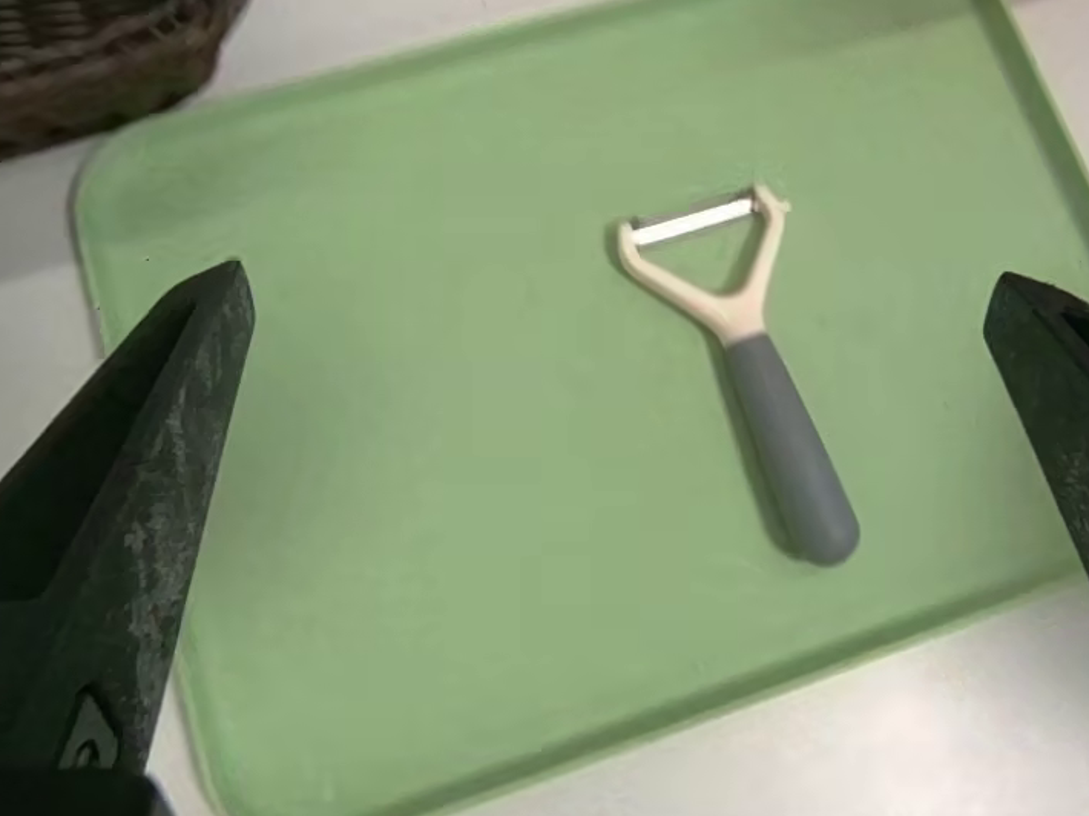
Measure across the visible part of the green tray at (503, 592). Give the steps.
True size ≈ 27.3 cm
Edges: (539, 22), (724, 708)
Size in the image = √((724 - 539)² + (708 - 22)²) = 711 px
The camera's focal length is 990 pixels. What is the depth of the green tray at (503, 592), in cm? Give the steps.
Distance = focal length × true size / size in the image = 990 × 27.3 / 711 = 38.0 cm
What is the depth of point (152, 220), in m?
0.376
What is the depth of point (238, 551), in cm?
34.7
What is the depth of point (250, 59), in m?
0.404
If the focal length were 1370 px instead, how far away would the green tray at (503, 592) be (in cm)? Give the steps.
Distance = focal length × true size / size in the image = 1370 × 27.3 / 711 = 52.6 cm
